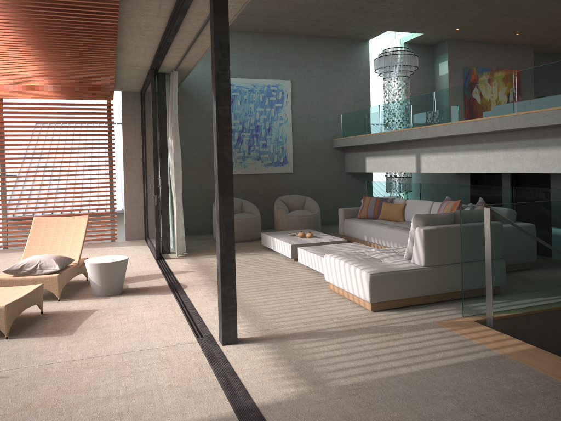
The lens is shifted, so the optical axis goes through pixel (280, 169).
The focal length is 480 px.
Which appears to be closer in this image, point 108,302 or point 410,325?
point 410,325

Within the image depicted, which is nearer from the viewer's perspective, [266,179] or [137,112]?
[137,112]

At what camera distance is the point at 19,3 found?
3.97 meters

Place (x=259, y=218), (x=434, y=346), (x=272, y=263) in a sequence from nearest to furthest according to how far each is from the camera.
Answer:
(x=434, y=346) → (x=272, y=263) → (x=259, y=218)

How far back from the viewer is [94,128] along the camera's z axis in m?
17.2

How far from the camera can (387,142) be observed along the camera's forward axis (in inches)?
365

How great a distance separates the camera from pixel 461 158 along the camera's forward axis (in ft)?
24.7

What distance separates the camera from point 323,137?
435 inches

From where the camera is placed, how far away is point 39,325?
442 centimetres

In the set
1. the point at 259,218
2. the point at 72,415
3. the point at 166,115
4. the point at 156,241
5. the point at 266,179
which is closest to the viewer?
the point at 72,415

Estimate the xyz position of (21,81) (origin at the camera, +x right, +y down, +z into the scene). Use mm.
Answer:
(-3936, -1335, 7361)

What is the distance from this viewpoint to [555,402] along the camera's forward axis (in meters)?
2.74

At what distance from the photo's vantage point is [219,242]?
3.74m

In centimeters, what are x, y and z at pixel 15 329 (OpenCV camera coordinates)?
(-238, 143, 434)

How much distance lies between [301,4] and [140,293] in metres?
5.84

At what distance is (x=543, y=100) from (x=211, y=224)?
261 inches

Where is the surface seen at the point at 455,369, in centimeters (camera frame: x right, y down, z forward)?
(116, 132, 321)

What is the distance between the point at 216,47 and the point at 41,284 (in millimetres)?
2977

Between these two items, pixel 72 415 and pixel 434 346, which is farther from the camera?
pixel 434 346

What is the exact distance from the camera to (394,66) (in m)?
10.9

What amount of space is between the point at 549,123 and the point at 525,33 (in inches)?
260

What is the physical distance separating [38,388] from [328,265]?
298 centimetres

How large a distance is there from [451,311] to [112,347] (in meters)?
2.97
